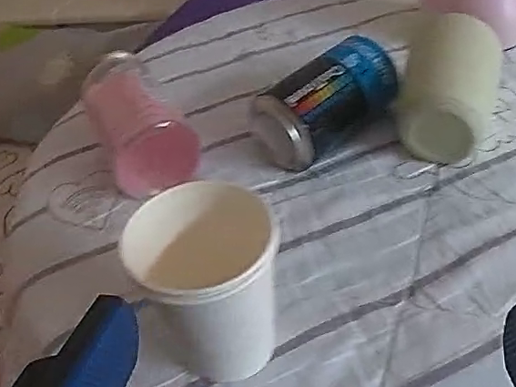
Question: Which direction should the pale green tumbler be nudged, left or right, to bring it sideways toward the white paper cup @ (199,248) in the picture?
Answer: left

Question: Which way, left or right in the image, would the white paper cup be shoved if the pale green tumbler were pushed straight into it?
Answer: left

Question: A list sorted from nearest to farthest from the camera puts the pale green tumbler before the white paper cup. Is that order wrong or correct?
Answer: wrong

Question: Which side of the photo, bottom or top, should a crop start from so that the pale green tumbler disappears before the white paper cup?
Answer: top

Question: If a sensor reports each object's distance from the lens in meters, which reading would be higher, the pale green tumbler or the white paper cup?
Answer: the pale green tumbler

